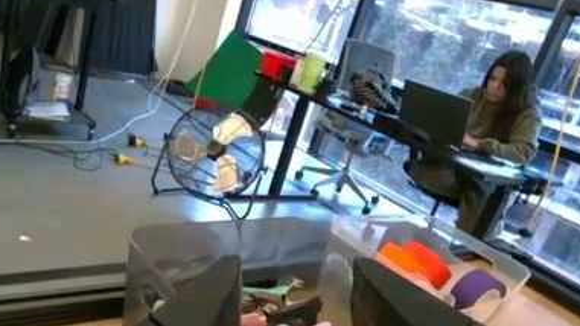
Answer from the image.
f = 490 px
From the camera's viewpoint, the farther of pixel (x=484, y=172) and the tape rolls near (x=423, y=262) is pixel (x=484, y=172).
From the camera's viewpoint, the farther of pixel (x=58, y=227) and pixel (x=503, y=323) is pixel (x=58, y=227).
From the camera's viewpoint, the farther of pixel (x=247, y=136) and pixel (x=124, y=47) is pixel (x=124, y=47).
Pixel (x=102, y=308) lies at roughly 0.36 m from the camera.
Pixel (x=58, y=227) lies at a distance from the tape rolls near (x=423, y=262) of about 1.96 m.
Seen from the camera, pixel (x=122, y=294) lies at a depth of 0.36 m.
